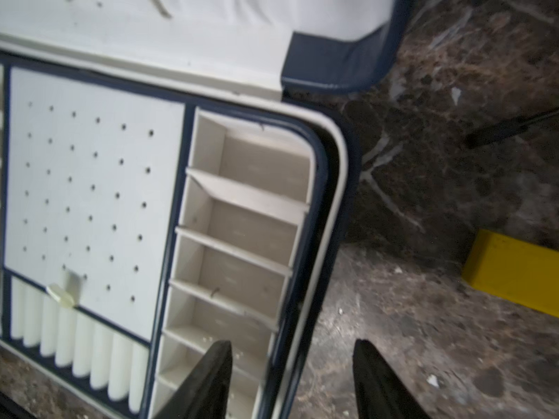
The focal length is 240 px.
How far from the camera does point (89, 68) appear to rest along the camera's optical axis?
11.6cm

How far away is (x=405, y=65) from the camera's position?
131 millimetres

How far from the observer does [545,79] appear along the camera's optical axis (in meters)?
0.112

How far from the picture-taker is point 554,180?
0.375 feet

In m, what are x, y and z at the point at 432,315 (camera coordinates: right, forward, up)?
(0.093, 0.136, -0.060)

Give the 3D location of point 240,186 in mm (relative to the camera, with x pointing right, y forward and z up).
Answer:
(-16, 99, 9)

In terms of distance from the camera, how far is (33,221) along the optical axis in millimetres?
136

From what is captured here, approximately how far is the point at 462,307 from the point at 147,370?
0.582 ft

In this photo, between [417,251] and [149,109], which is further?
[417,251]

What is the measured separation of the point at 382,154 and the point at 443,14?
72 mm

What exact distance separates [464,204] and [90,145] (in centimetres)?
20.0

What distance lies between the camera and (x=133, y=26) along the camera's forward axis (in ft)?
0.345

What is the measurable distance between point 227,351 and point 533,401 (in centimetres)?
17.5

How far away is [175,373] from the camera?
0.407 feet

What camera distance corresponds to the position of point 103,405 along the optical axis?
0.430ft

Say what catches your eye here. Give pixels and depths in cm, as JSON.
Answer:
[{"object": "small yellow block", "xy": [545, 279], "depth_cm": 10.7}]

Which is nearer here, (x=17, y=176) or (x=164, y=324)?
(x=164, y=324)
